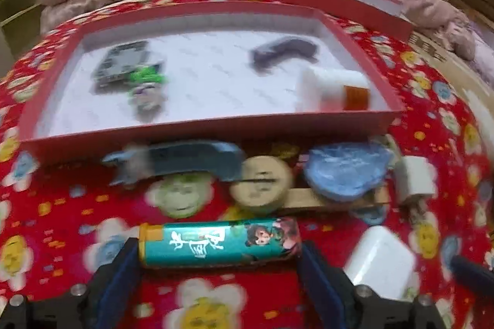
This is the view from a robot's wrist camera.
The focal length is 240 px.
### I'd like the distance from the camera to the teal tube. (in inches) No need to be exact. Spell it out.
Four inches.

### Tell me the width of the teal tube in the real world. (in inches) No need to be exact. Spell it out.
One inch.

